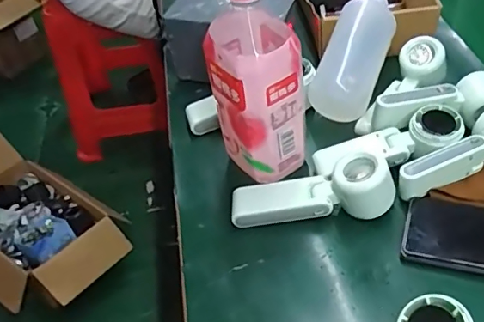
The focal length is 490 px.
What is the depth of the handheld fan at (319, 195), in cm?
50.7
